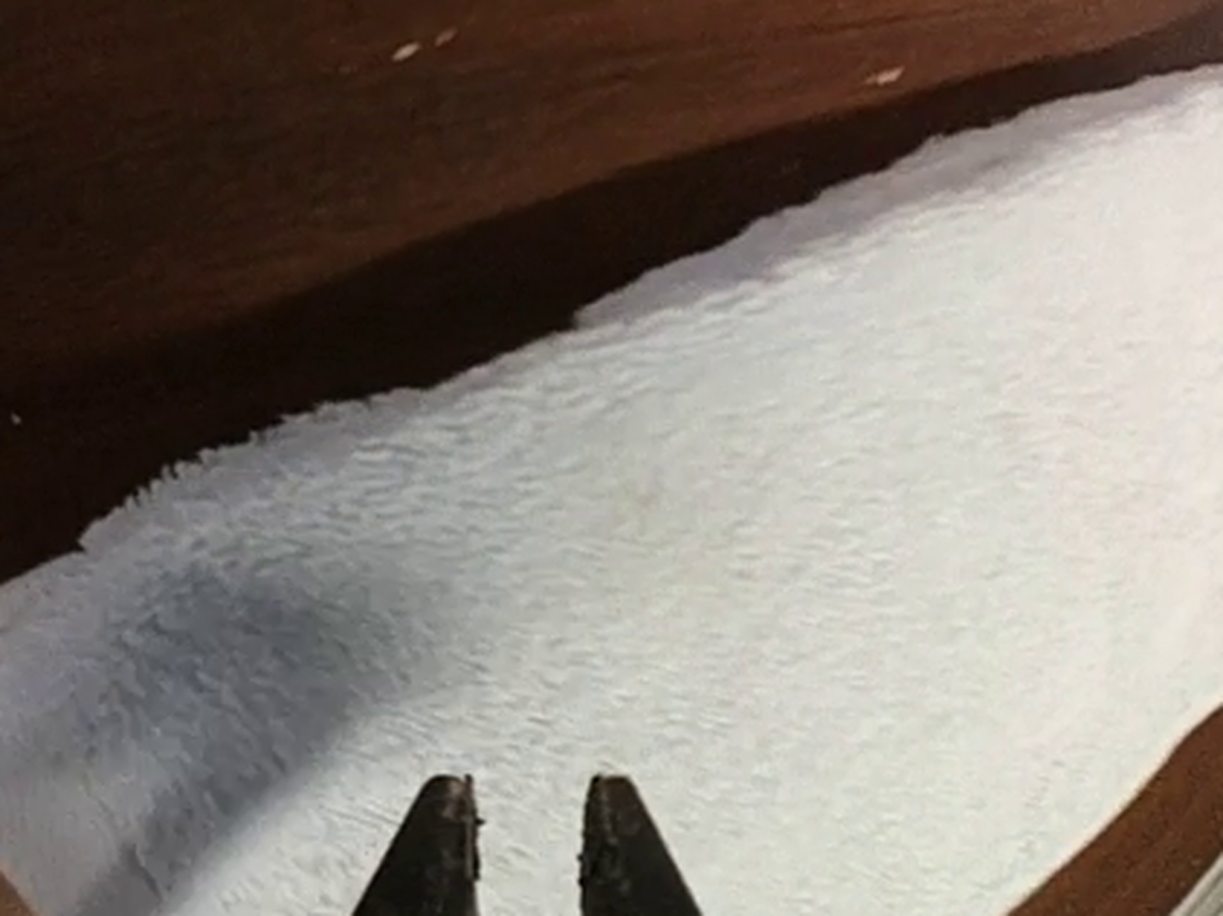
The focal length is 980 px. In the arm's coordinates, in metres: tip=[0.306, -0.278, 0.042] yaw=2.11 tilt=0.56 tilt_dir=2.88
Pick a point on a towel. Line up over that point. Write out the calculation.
Towel: at (882, 526)
Going straight down, the gripper lands at: (434, 712)
Gap right in the picture ≈ 0.074 m
Gap up in the picture ≈ 0.017 m
Picture right, in the arm's axes = (cos(yaw), sin(yaw)) = (cos(2.11), sin(2.11)) = (-0.513, 0.858)
Picture up, in the arm's axes = (-sin(yaw), cos(yaw)) = (-0.858, -0.513)
Move = gap right × picture right + gap up × picture up = 0.074 × (-0.513, 0.858) + 0.017 × (-0.858, -0.513) = (-0.053, 0.055) m
New position = tip + move = (0.306, -0.278) + (-0.053, 0.055) = (0.253, -0.223) m
Length of the move = √((-0.053)² + 0.055²) = 0.076 m
Lined up before moving (within 0.02 m)? 0.076 ≥ 0.02, so no
